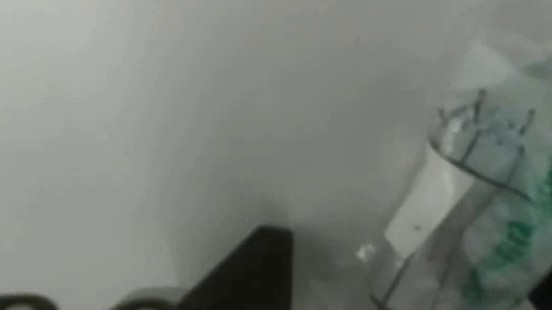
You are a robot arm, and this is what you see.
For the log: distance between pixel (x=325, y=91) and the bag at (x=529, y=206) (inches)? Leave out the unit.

1.7

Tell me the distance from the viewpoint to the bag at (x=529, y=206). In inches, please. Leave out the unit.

5.4

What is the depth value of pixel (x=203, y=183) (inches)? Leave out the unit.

5.6

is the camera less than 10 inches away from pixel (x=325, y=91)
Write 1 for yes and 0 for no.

1

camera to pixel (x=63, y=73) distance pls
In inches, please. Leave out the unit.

5.1

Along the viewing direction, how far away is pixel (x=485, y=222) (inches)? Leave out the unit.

5.5

